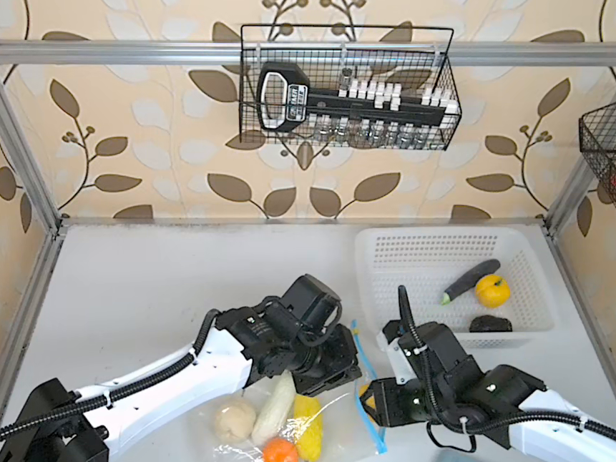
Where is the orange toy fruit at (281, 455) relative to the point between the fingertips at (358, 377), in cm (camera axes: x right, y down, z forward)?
-11.6, 13.2, 3.9
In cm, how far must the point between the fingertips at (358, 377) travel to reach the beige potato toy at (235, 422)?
22.4
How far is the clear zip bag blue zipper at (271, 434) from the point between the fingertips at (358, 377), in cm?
19.1
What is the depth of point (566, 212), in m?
1.21
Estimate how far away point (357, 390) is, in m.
0.79
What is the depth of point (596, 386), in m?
0.97
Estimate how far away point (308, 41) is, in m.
0.93
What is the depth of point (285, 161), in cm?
113.8
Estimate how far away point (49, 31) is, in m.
0.92
